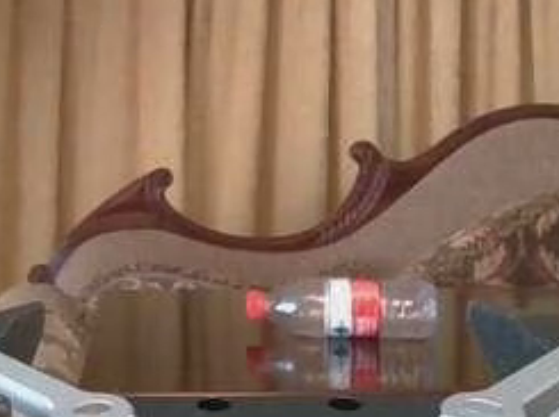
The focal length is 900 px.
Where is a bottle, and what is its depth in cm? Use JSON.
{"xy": [313, 306], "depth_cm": 99.8}
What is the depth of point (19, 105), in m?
2.933
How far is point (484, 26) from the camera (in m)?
3.099
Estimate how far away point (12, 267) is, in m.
2.927
